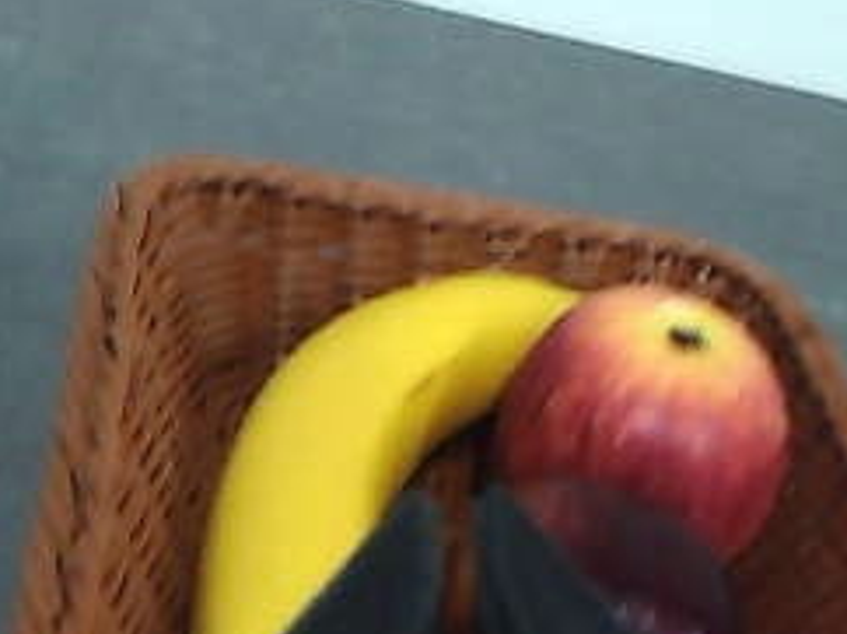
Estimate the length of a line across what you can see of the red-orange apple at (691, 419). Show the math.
Physical size ≈ 6.6 cm
Edge pixels: (522, 361), (786, 452)
Apparent size = √((786 − 522)² + (452 − 361)²) = 279 px
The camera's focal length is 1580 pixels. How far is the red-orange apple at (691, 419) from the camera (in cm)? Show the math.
Distance = focal length × physical size / apparent size = 1580 × 6.6 / 279 = 37.4 cm
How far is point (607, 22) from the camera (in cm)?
77.4
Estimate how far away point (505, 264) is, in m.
0.447
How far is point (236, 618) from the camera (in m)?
0.307
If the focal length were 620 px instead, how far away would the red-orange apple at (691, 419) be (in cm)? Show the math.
Distance = focal length × physical size / apparent size = 620 × 6.6 / 279 = 14.7 cm
